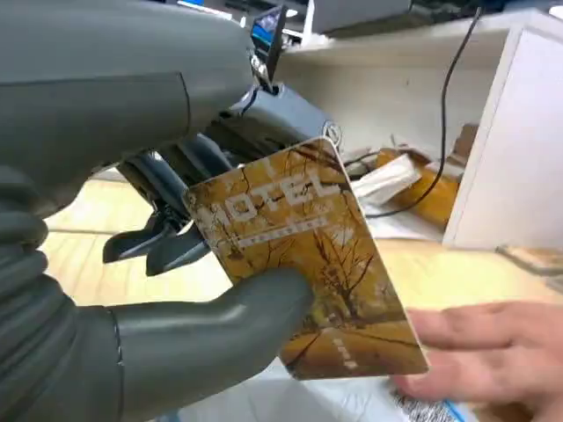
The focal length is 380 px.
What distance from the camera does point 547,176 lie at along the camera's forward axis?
15.76 inches

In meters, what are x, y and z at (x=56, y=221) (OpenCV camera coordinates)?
(-0.174, 0.009, 0.303)

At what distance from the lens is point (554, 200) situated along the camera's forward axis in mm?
414

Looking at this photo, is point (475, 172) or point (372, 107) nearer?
point (475, 172)

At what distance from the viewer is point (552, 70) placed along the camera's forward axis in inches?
14.08

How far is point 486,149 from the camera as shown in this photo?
1.228ft

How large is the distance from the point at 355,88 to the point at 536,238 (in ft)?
2.081

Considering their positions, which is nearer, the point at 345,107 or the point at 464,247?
the point at 464,247

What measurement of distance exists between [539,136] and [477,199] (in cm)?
9.4

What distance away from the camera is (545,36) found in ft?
1.129

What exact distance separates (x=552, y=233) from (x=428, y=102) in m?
0.361

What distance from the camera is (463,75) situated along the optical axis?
24.17 inches

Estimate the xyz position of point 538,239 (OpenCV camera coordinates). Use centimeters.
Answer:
(31.0, 3.4, 42.9)

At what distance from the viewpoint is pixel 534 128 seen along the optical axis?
1.236ft

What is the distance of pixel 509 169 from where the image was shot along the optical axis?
38.7 cm

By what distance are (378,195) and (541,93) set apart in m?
0.219
